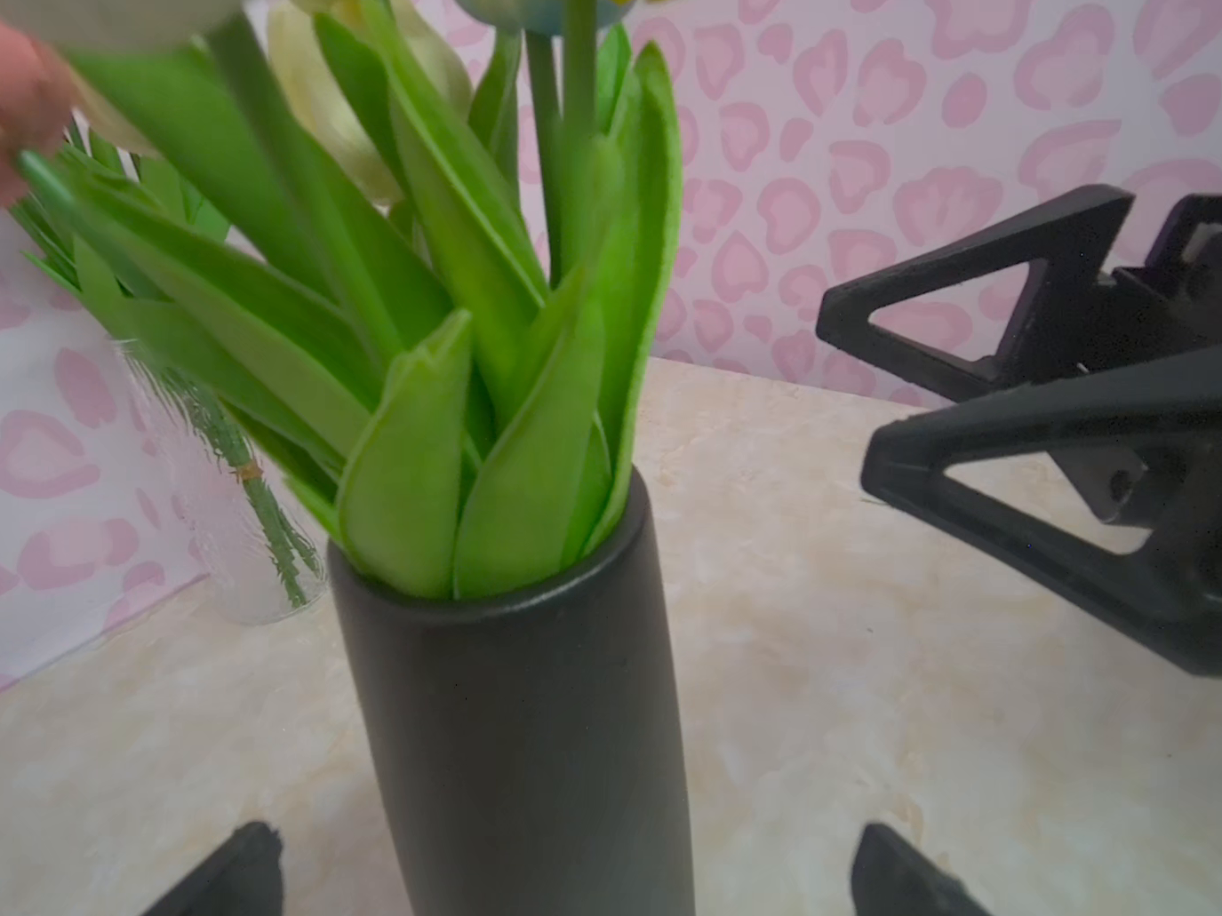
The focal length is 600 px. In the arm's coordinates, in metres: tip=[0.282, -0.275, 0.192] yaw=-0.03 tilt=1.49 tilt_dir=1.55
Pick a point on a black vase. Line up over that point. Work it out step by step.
Black vase: pixel (513, 691)
Where the gripper would land: below the picture
Offset right in the picture ≈ -0.006 m
Offset up in the picture ≈ 0.023 m
Picture right, in the arm's axes = (cos(yaw), sin(yaw)) = (cos(-0.03), sin(-0.03)) = (1.000, -0.030)
Picture up, in the arm's axes = (-sin(yaw), cos(yaw)) = (0.030, 1.000)
Move = offset right × picture right + offset up × picture up = -0.006 × (1.000, -0.030) + 0.023 × (0.030, 1.000) = (-0.005, 0.023) m
Goal = tip + move = (0.282, -0.275) + (-0.005, 0.023) = (0.277, -0.252) m
Distance to move = √((-0.005)² + 0.023²) = 0.024 m
Already lined up (within 0.02 m)? 0.024 ≥ 0.02, so no
